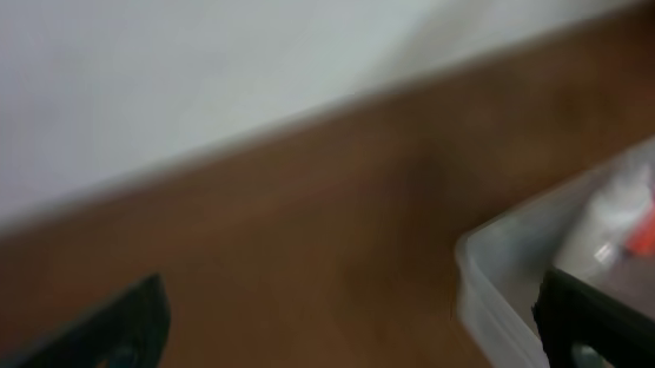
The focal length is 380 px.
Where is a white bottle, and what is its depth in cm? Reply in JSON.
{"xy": [620, 207], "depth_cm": 30.3}
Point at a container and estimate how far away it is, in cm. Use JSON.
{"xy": [508, 250], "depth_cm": 34.6}
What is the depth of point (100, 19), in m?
0.388
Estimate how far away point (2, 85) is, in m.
0.382
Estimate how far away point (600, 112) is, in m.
0.553
